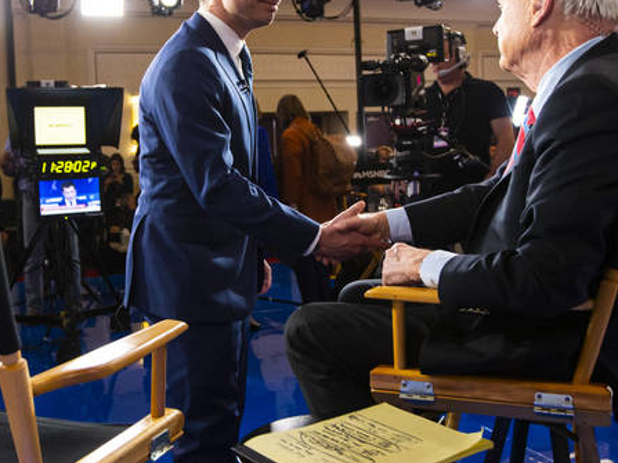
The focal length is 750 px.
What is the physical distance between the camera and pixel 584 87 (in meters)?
1.37

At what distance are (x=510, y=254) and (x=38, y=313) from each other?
3926 mm

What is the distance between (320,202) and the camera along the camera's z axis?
15.9ft

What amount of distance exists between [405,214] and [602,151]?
0.64 m

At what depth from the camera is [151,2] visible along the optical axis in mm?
7315

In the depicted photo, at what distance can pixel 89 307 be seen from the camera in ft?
17.9

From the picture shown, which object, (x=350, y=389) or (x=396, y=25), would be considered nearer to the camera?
(x=350, y=389)

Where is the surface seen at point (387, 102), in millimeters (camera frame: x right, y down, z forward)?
(411, -701, 4150)

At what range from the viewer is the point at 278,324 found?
194 inches

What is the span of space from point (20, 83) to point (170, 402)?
8.17m

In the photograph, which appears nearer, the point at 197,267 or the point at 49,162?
the point at 197,267

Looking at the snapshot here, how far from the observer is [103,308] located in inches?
183

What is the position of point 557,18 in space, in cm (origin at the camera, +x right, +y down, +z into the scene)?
(49, -43, 157)

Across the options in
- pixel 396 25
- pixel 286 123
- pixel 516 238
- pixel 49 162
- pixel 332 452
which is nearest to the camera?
pixel 332 452

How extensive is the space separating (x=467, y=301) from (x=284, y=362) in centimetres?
276

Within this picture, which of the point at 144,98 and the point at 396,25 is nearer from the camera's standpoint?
the point at 144,98

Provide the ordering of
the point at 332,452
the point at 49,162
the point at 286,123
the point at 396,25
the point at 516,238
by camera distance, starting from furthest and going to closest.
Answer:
the point at 396,25 > the point at 286,123 > the point at 49,162 > the point at 516,238 > the point at 332,452

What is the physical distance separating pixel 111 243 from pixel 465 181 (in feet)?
14.3

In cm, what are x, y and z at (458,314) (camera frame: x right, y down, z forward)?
(29, 16, 153)

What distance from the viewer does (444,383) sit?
1456 millimetres

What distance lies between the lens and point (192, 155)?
1582 millimetres

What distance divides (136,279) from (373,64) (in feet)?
9.00

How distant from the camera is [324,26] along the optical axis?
34.8 ft
